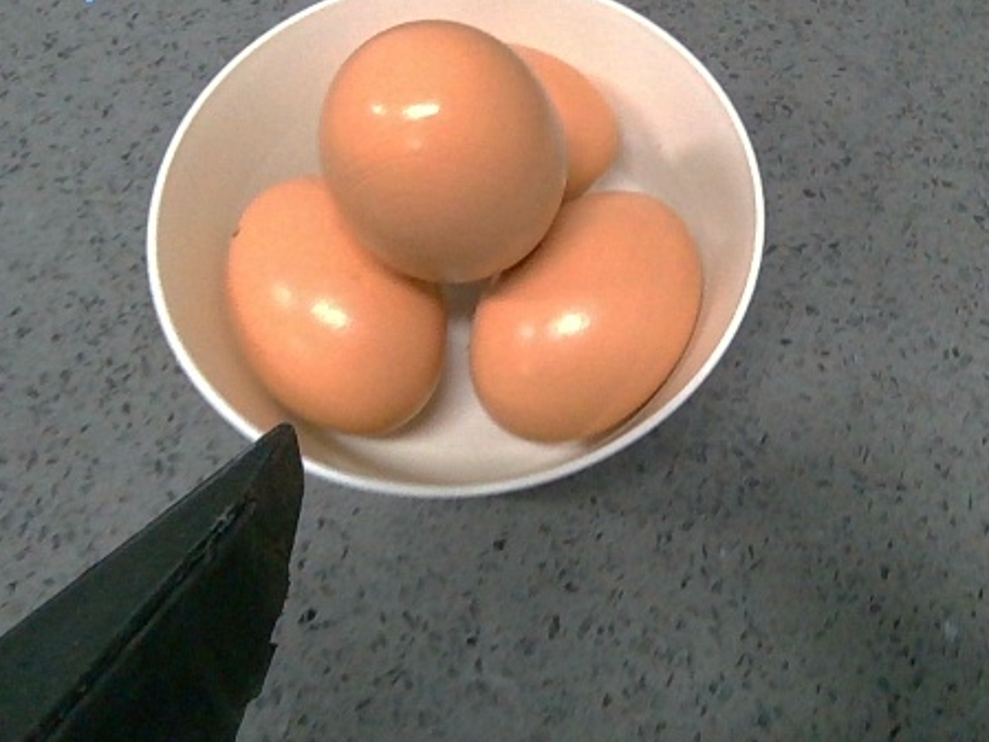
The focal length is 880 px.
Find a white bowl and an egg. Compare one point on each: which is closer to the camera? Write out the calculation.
White bowl: pixel (245, 137), depth: about 18.5 cm
Egg: pixel (342, 335), depth: about 16.0 cm
Compare the depths: 16.0 < 18.5
Closer: egg
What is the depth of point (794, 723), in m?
0.166
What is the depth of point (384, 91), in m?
0.137
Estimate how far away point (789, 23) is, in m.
0.256
